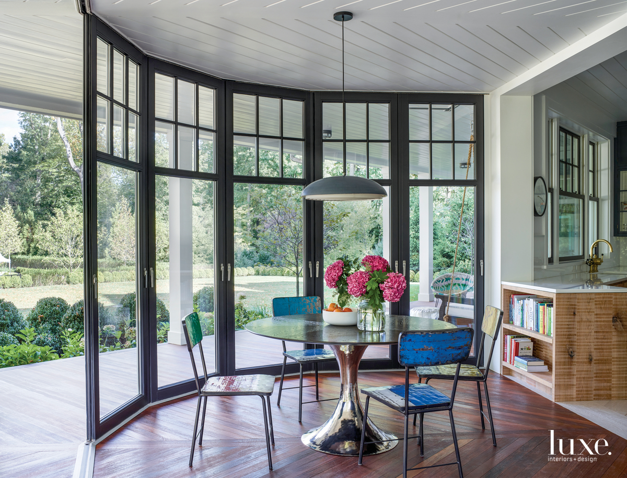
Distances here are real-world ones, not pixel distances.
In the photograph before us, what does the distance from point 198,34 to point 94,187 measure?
1331mm

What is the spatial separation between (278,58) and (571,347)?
3.43 metres

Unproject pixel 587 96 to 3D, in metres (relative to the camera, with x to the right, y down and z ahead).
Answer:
(3.36, -1.75, 5.76)

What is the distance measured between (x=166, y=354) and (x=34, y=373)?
2.02 metres

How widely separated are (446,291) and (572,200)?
2.14 metres

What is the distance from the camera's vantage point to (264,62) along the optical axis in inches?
156

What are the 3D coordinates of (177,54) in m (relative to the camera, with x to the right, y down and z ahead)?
(-1.09, -1.48, 3.77)

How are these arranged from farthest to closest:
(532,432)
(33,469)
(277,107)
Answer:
(277,107) > (532,432) > (33,469)

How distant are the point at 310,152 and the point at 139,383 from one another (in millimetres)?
2626

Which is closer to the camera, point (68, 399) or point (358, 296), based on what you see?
point (358, 296)

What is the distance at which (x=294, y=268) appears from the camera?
15.4 ft

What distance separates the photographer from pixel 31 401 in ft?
13.1

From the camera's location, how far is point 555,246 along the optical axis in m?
5.22

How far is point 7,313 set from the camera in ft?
21.1

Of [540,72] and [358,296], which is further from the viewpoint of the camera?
[540,72]

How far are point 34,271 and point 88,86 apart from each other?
482cm

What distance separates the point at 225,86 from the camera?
4.38 meters

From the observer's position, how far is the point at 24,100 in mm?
4809

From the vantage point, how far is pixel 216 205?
4.32 meters

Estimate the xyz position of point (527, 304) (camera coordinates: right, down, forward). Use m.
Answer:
(1.96, 0.60, 4.30)

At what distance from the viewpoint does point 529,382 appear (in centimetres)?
430

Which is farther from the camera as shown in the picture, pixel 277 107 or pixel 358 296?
pixel 277 107

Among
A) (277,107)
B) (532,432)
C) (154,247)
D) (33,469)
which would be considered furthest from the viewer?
(277,107)
